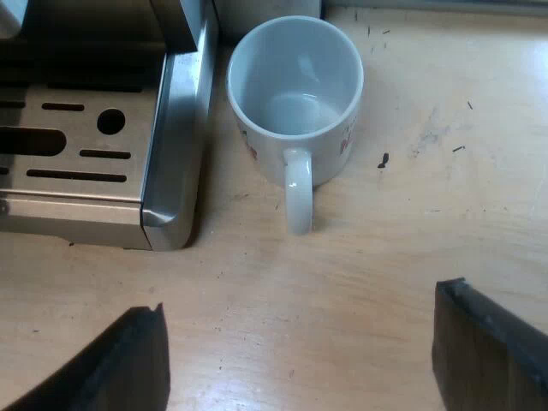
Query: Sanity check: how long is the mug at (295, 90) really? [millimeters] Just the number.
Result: 117
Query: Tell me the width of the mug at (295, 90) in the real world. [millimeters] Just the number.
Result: 80
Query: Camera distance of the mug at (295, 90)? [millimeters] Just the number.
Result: 389
